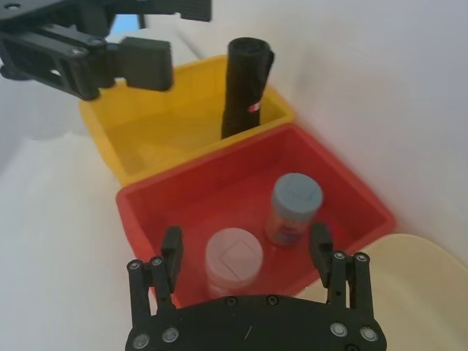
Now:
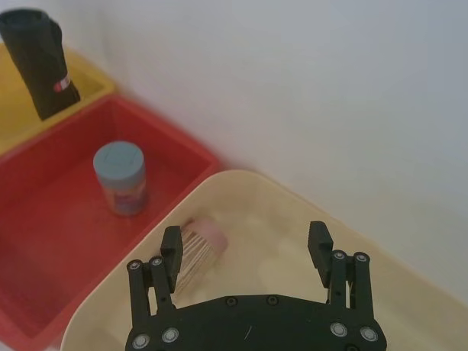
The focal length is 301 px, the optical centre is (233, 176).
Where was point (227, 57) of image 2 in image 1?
[454, 116]
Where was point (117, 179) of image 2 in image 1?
[294, 212]
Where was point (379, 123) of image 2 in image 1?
out of view
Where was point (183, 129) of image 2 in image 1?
[355, 173]
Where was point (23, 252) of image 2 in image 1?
[184, 250]
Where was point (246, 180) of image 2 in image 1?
[425, 250]
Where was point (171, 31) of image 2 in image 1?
[387, 78]
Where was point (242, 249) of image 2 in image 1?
[394, 323]
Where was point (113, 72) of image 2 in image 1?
[295, 103]
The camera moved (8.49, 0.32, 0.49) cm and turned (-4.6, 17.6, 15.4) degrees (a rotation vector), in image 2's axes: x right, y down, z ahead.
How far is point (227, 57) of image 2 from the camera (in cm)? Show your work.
Same point in image 1: (454, 116)
Lens distortion: small
With the camera's turn undone = (454, 116) rotated by (4.6, -17.6, -15.4) degrees = (316, 62)
Parallax in x = 316 − 227 = 89 px
Pixels from centre = 316 − 233 = 83 px
Depth = (focal length × move right − pixels from centre × move ahead) / parallax = (301 × 8.49 − 83 × 0.49) / 89 = (2555.49 − 40.67) / 89 = 2514.82 / 89 = 28.3 cm
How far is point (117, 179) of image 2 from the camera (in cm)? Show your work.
Same point in image 1: (294, 212)
Lens distortion: small
With the camera's turn undone = (294, 212) rotated by (4.6, -17.6, -15.4) degrees = (206, 183)
Parallax in x = 206 − 117 = 89 px
Pixels from centre = 206 − 233 = -27 px
Depth = (focal length × move right − pixels from centre × move ahead) / parallax = (301 × 8.49 − (-27) × 0.49) / 89 = (2555.49 − (-13.23)) / 89 = 2568.72 / 89 = 28.9 cm
